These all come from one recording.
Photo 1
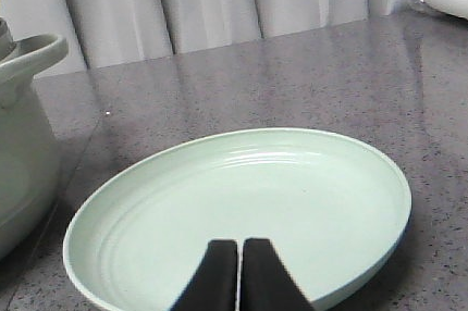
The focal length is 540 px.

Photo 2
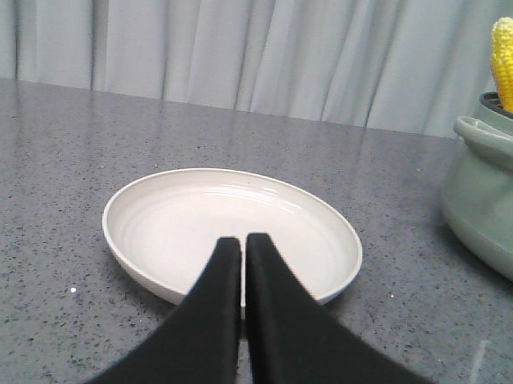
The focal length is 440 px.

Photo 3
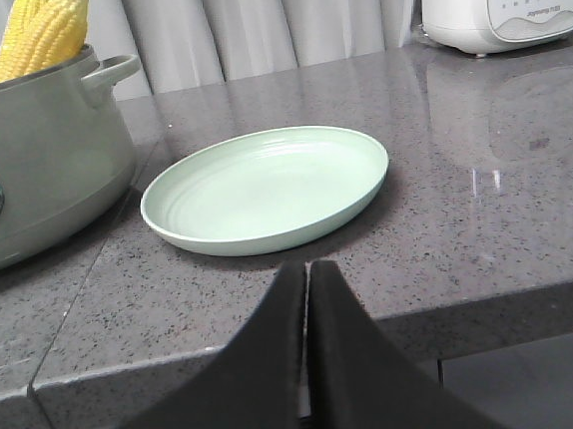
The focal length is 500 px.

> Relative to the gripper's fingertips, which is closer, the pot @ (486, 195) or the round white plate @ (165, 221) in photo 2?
The round white plate.
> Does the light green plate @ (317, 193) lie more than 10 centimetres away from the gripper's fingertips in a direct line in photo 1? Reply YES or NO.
YES.
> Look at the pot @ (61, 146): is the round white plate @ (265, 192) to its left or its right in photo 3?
Right.
